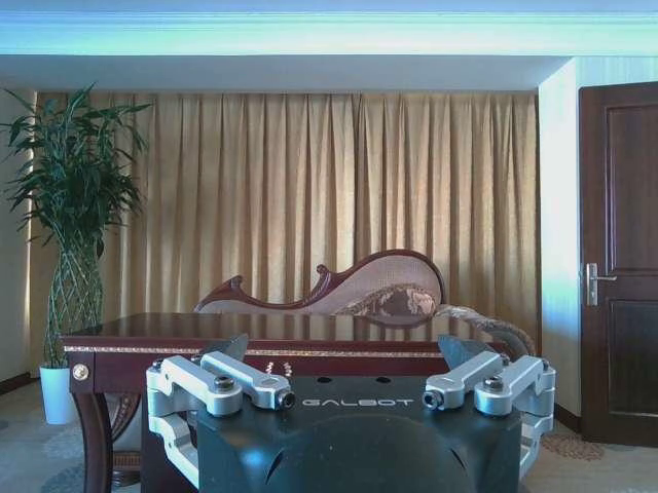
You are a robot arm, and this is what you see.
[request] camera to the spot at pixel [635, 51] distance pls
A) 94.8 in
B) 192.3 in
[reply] A
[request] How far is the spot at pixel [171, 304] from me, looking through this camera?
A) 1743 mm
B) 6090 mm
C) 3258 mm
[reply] C
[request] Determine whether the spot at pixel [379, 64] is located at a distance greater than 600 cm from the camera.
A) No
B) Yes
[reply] A
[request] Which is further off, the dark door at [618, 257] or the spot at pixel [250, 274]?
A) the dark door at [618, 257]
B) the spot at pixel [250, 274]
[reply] B
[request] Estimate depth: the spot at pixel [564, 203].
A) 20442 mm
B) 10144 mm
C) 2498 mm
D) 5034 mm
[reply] C
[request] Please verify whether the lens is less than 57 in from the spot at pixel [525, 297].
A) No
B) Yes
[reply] A
